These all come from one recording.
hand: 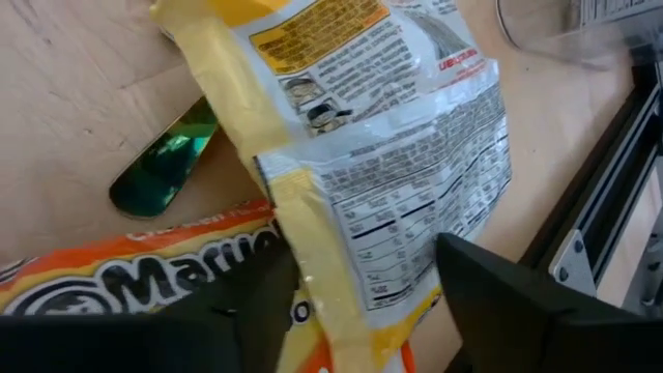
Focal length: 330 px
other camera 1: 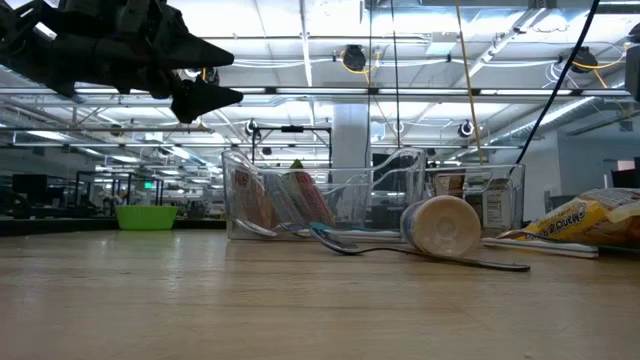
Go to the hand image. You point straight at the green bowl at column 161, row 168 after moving 67 mm left and 24 mm up.
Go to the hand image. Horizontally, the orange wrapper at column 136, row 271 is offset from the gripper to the left.
